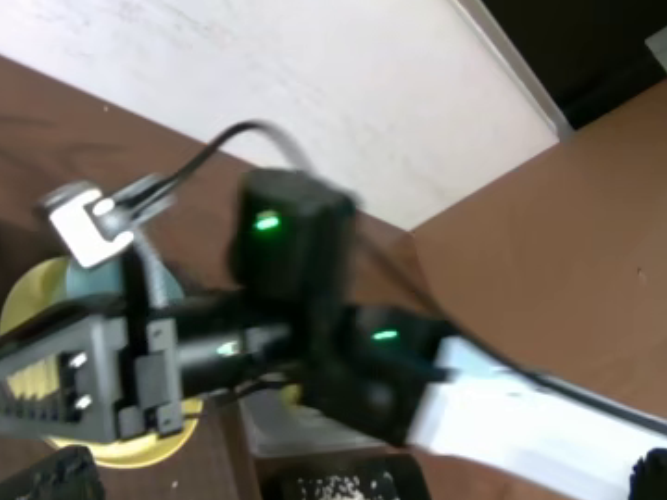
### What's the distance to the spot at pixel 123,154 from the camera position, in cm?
67.1

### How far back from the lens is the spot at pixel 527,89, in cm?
96.3

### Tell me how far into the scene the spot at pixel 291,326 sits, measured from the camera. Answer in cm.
35.1

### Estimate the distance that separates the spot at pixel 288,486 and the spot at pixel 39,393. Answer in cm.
35.9

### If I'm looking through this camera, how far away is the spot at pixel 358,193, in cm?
106.3

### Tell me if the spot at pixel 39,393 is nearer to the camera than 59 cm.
yes

